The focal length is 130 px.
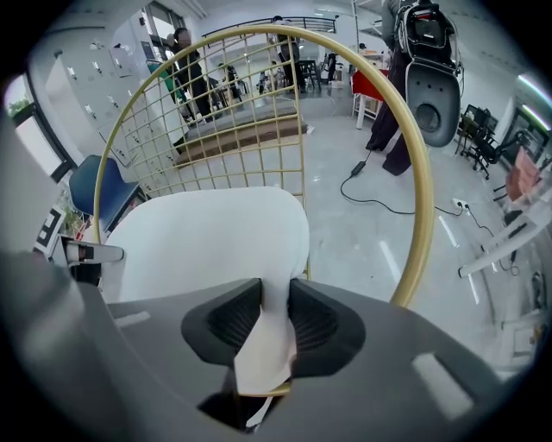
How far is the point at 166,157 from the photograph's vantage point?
1.272 metres

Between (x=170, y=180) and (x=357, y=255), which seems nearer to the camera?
(x=357, y=255)

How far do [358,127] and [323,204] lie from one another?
1406mm

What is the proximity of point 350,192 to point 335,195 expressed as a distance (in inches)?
4.13

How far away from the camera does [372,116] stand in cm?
130.7

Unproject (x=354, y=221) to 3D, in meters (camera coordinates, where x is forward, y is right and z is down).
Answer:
(0.658, 0.432, 0.019)

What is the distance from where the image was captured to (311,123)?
152.3 centimetres

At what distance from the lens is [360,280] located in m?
0.492

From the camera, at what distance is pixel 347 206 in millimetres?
718

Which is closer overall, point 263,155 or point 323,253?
point 323,253

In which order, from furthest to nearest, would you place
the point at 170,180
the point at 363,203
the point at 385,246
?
the point at 170,180, the point at 363,203, the point at 385,246

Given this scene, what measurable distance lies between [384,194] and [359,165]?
283 mm

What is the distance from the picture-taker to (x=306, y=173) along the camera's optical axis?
94.3 cm

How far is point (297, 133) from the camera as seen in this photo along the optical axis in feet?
4.440

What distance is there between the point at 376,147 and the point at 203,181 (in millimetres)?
1688

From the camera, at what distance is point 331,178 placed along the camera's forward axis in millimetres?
872

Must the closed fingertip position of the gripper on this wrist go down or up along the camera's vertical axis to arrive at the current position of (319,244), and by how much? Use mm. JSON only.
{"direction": "down", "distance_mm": 80}

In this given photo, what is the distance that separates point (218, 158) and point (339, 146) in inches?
51.13

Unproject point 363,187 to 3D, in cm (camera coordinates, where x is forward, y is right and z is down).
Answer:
(77.8, 59.5, -20.6)

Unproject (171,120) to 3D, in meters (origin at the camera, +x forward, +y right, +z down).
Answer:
(1.239, -1.436, -1.338)

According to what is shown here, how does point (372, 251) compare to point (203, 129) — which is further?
point (203, 129)

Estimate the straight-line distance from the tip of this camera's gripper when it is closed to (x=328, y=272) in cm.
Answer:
53.5

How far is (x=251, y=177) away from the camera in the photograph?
1021 mm

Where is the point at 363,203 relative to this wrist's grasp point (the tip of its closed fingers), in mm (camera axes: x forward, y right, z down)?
(604, 544, -143)

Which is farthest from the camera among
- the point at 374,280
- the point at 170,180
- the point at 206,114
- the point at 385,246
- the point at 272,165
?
the point at 206,114

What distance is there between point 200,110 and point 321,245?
2.350 meters

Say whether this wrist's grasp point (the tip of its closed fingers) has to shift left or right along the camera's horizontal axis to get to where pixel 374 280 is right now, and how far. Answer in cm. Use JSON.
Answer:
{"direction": "right", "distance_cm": 45.4}
